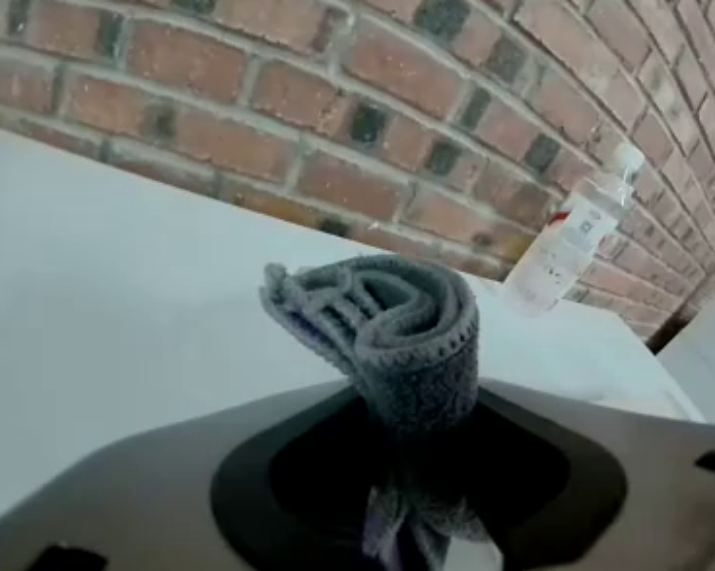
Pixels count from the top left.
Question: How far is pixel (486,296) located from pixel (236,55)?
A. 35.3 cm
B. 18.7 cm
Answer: A

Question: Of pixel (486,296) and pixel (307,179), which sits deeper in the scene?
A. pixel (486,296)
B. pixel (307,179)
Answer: A

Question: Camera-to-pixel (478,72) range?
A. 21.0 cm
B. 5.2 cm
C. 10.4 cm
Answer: A

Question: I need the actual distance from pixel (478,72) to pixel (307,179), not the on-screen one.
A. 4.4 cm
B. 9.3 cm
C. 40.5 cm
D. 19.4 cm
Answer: D

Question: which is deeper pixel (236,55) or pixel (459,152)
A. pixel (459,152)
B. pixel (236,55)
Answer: A

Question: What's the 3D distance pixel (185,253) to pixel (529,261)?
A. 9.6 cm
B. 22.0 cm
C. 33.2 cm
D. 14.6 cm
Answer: C

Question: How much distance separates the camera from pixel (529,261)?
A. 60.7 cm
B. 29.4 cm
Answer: B

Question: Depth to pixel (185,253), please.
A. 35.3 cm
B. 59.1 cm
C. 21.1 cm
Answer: C

